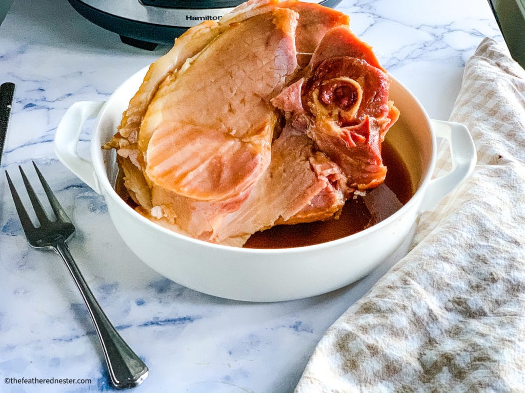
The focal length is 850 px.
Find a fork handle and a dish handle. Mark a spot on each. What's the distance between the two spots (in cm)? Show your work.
Fork handle: at (107, 333), depth ~ 61.2 cm
Dish handle: at (72, 138), depth ~ 66.8 cm
Offset across the image ~ 14.8 cm
Depth offset = 66.8 - 61.2 = 5.6 cm
Straight-line distance = sqrt(offset across the image**2 + depth offset**2) = sqrt(14.8**2 + 5.6**2) = 15.8 cm
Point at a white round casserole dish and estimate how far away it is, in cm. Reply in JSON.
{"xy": [265, 263], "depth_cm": 58.1}
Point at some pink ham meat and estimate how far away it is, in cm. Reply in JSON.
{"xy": [220, 113], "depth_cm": 64.2}
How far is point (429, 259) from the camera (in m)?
0.639
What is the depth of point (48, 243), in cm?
68.4
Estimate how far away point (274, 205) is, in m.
0.637
